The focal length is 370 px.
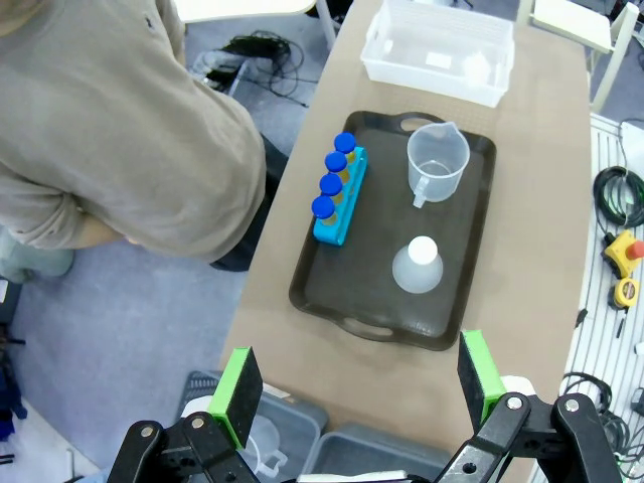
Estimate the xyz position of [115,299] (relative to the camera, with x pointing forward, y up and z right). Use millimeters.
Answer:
(1788, -289, -1161)

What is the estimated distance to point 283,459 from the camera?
53.1 centimetres

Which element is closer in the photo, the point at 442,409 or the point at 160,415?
the point at 442,409

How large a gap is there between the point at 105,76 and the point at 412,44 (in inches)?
24.84

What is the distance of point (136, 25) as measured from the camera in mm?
400

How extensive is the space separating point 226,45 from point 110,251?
1381 millimetres

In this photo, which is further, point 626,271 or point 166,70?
point 626,271

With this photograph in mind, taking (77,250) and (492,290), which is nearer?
(492,290)

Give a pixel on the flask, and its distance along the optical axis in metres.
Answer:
(419, 266), 0.477 metres

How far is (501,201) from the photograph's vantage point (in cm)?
60.3

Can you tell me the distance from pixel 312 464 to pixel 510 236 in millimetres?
489

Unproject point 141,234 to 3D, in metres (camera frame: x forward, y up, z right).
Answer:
(0.640, 0.024, -0.350)

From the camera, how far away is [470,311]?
1.879 ft

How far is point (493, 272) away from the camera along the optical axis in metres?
0.579

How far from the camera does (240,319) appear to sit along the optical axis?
2.129 feet

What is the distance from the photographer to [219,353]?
62.77 inches

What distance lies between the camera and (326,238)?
1.969 ft

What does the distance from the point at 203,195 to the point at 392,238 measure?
1.135 ft
